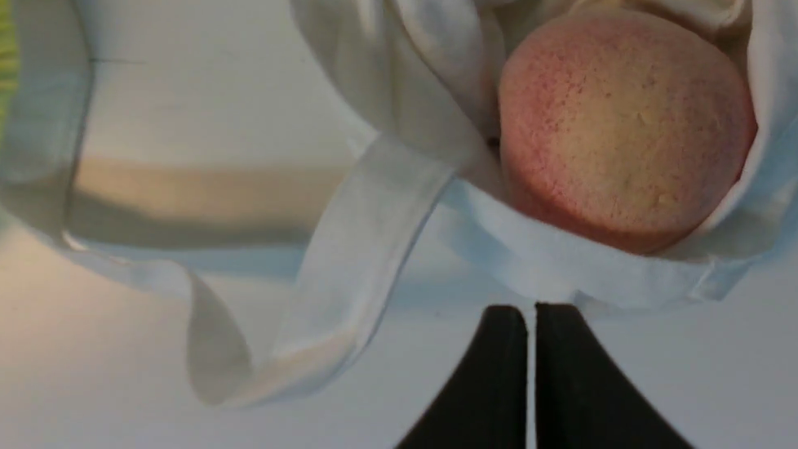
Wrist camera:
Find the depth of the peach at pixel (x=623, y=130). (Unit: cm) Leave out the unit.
20.6
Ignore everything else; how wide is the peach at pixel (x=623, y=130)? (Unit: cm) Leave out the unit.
7.6
